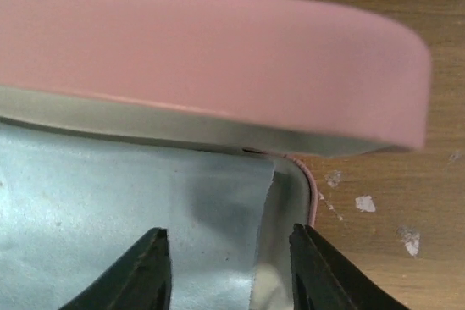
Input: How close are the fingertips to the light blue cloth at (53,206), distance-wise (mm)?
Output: 65
